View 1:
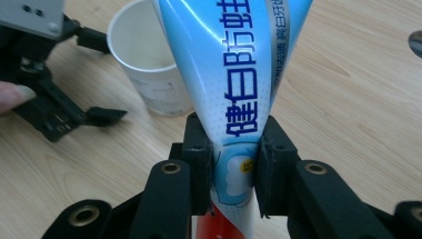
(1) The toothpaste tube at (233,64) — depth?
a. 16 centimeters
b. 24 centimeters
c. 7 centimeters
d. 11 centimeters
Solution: c.
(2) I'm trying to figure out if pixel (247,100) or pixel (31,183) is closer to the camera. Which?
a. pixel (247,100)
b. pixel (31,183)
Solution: a.
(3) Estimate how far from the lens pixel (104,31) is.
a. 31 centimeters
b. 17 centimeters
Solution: a.
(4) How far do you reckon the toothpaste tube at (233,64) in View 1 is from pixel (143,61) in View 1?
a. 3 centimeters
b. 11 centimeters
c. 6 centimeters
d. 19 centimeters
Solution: d.
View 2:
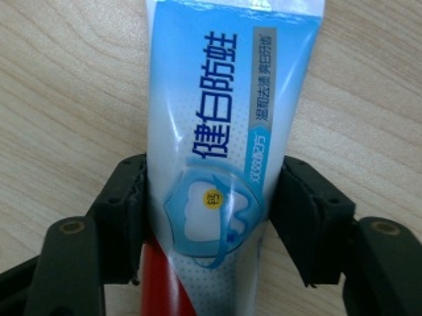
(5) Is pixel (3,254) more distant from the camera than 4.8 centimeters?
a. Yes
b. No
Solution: a.
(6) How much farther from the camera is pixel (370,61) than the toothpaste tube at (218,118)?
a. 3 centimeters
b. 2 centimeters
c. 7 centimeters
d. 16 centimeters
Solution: a.
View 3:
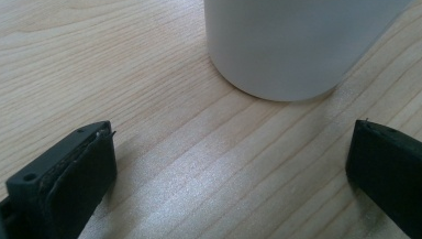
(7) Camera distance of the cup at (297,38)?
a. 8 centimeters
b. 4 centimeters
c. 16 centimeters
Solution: a.
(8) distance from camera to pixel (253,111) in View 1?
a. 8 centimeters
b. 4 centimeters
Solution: a.
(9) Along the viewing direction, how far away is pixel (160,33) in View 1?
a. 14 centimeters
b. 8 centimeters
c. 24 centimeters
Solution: c.
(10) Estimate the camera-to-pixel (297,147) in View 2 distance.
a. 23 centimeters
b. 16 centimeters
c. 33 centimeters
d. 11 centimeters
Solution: d.
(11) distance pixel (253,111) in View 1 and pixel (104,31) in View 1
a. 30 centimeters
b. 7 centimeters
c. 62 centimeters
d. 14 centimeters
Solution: a.
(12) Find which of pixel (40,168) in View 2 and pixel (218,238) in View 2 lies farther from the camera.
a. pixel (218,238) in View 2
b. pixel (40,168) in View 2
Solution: b.
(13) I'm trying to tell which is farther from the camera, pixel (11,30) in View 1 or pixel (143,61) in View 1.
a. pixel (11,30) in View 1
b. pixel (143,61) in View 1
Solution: b.
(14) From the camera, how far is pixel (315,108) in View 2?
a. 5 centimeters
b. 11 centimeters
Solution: b.
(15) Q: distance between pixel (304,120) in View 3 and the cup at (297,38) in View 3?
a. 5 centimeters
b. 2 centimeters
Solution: a.
